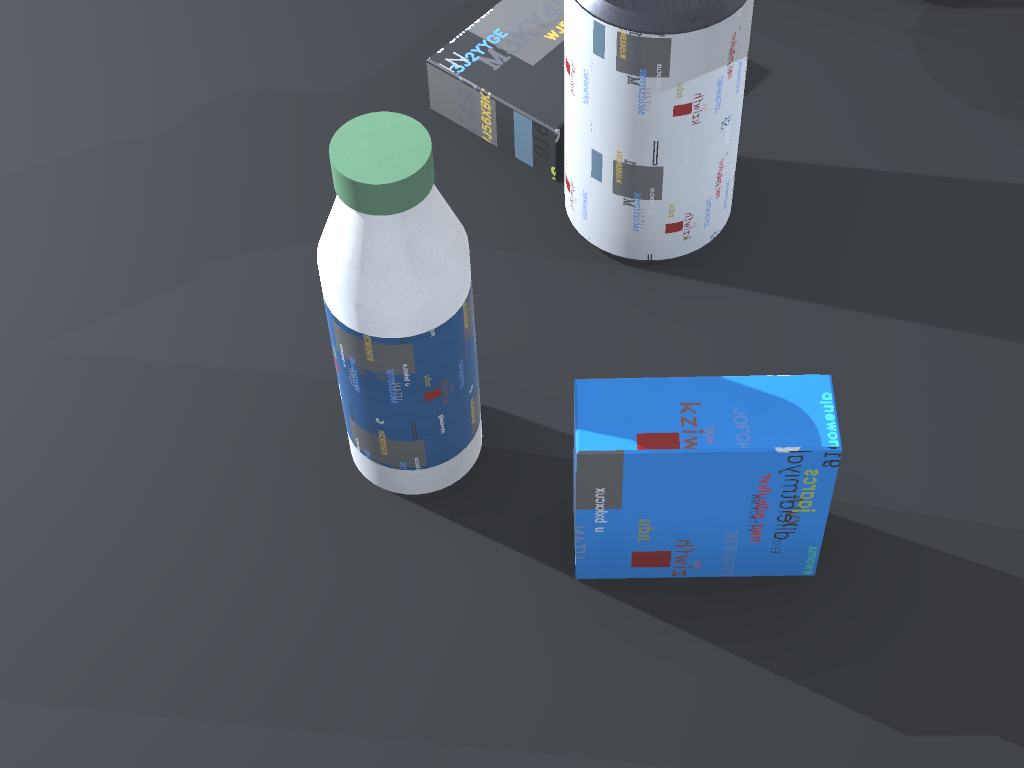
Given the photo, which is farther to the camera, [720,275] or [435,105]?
[435,105]

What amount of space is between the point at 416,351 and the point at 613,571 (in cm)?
10.3

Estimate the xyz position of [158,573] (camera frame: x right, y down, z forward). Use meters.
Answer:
(-0.120, 0.065, 0.576)

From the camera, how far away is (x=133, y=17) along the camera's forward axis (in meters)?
0.754

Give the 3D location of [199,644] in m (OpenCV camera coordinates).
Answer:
(-0.103, 0.086, 0.559)

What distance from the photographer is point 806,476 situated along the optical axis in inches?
20.53

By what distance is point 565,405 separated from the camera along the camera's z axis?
61.5 centimetres

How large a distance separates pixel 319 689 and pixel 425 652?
0.036 meters

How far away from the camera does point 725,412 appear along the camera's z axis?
519 mm

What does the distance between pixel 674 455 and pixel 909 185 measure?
22.3cm

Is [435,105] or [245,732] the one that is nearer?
[245,732]

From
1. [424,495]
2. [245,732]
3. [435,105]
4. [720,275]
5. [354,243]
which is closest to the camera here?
[354,243]

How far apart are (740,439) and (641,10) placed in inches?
5.97

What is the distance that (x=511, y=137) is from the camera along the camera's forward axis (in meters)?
0.685

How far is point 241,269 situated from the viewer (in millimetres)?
660

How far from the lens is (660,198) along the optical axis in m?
0.623

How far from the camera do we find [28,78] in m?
0.731
